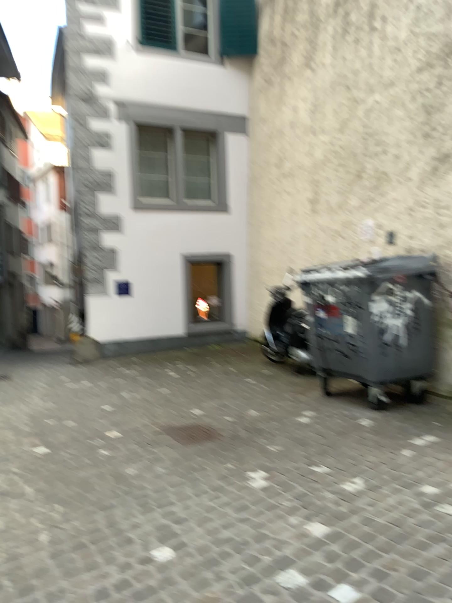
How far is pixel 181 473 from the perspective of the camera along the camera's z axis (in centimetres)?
339

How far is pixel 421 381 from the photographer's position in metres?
4.33

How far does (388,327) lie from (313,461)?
149 centimetres

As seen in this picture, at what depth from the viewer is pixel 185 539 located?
2.53m

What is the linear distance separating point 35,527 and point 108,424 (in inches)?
66.9

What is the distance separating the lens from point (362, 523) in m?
2.51

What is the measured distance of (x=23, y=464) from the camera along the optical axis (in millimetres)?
3717

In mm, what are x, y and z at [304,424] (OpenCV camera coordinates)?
(668, 1096, 4238)

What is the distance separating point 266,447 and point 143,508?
113 cm

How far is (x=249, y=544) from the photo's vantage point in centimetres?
240

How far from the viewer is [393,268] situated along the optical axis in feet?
14.2

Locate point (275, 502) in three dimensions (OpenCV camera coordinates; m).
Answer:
(0.29, 1.18, 2.85)

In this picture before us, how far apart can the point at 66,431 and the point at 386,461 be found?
2.68m

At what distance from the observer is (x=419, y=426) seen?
3.91m

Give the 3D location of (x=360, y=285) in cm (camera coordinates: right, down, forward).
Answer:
(119, -9, 438)

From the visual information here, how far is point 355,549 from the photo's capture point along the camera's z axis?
2.29m

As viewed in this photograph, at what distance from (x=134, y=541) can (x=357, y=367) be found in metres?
2.63
